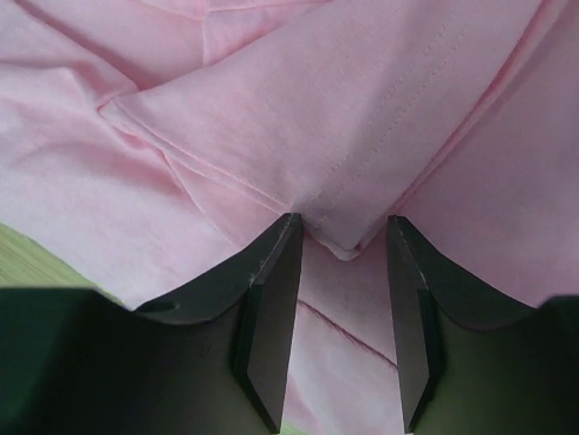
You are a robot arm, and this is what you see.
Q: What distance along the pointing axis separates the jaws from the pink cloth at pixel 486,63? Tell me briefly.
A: 0.030 metres.
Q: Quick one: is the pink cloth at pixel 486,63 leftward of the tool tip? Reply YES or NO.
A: NO
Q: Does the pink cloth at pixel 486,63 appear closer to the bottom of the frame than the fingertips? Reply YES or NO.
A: NO.
